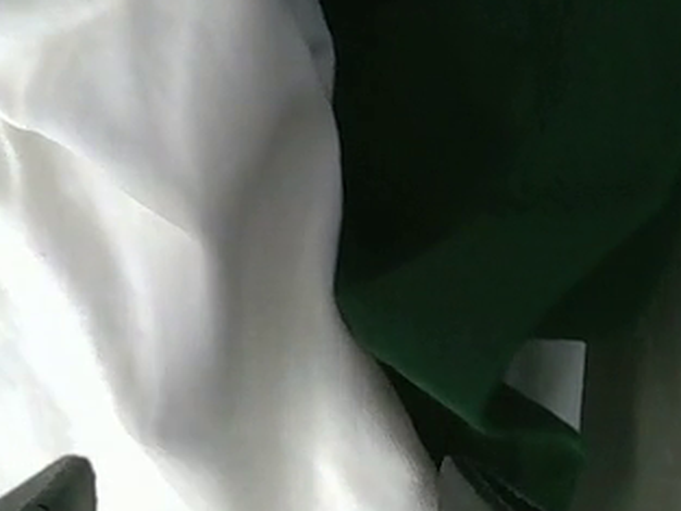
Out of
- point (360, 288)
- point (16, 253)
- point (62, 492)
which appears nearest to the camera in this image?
point (62, 492)

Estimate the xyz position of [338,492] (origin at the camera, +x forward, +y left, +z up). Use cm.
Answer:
(15.6, 0.0, -4.4)

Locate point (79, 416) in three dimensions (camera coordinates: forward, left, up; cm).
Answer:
(18.1, 5.7, -3.5)

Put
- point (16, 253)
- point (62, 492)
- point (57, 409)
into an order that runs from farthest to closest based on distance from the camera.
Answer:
point (57, 409) → point (16, 253) → point (62, 492)

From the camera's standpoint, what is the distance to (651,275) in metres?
0.152

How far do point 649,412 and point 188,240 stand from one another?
0.316ft

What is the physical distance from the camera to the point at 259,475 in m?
0.155

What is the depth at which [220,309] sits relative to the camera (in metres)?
0.138

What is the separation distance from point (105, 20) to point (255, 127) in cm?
2.7

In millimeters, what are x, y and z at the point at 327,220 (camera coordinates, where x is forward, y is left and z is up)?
(139, 2, 5)

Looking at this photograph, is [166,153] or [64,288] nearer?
[166,153]

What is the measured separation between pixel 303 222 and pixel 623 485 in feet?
0.303

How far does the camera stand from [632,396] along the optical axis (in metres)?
0.169

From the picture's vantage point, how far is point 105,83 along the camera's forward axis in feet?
0.427

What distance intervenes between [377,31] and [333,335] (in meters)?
0.052

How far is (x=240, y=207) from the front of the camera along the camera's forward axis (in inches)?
5.25

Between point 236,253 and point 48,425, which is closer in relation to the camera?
point 236,253

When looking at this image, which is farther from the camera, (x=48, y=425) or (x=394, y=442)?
(x=48, y=425)

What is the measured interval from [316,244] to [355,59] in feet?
0.118

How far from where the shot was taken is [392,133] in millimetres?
153

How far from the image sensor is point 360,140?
15.7 centimetres

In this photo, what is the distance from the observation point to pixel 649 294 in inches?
6.08
